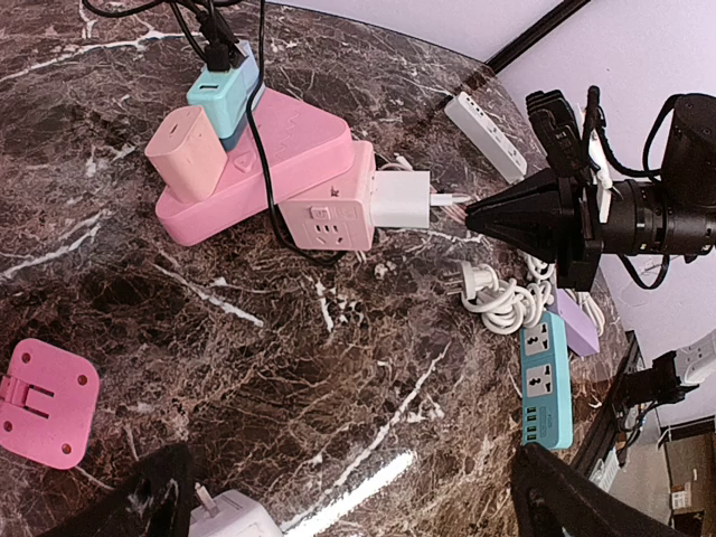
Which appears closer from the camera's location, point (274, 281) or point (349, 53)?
point (274, 281)

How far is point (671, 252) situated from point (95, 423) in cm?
40.5

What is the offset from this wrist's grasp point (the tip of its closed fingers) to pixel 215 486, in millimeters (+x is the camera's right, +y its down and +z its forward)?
(-84, 78, 108)

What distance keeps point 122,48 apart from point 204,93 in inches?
6.62

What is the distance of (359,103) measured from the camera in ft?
1.363

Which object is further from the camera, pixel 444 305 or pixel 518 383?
pixel 518 383

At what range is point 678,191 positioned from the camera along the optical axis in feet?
0.619

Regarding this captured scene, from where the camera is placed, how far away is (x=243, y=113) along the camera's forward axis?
23.3 cm

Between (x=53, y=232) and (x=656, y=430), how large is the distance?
110.2cm

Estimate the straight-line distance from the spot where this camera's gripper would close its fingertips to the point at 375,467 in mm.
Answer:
197

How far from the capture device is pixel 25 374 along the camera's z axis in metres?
0.150

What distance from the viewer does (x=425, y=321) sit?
34.6 centimetres

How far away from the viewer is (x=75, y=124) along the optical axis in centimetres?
22.4

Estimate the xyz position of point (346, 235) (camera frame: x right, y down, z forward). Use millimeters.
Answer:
(-1, -25, 273)

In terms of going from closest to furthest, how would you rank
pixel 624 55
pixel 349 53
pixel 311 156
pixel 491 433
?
pixel 311 156, pixel 491 433, pixel 349 53, pixel 624 55

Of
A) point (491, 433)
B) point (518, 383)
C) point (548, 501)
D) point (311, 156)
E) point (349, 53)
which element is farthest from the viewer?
point (349, 53)

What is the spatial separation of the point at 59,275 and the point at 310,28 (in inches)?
16.29

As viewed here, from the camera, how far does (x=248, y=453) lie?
0.220m

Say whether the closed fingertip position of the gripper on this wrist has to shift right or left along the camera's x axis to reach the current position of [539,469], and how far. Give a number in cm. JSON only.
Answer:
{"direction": "right", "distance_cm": 4.5}

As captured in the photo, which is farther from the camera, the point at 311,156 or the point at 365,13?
the point at 365,13

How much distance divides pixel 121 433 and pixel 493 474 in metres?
0.330

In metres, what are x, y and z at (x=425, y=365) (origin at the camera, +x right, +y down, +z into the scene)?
(0.068, 0.084, 0.327)

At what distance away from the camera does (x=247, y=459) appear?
0.716 ft

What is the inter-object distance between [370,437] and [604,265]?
759mm

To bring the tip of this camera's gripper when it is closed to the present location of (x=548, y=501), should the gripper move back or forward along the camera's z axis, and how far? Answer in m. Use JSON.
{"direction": "back", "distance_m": 0.020}

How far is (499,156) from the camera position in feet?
1.757

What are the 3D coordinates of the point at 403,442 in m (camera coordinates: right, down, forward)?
(0.044, 0.138, 0.286)
